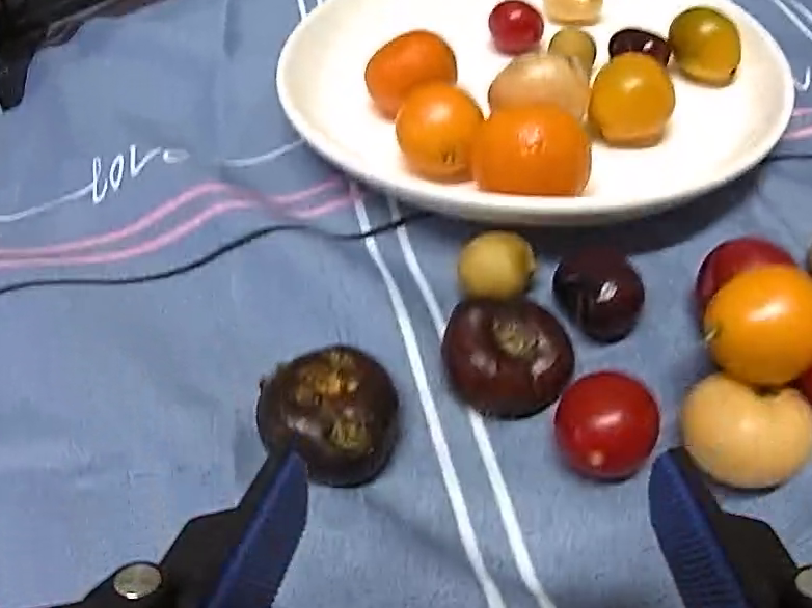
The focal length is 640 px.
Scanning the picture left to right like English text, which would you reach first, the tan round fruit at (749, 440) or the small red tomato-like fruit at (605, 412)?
the small red tomato-like fruit
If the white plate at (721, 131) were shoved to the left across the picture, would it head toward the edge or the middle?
the middle
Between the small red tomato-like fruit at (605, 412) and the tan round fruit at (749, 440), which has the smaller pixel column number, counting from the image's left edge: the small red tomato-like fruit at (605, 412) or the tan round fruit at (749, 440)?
the small red tomato-like fruit
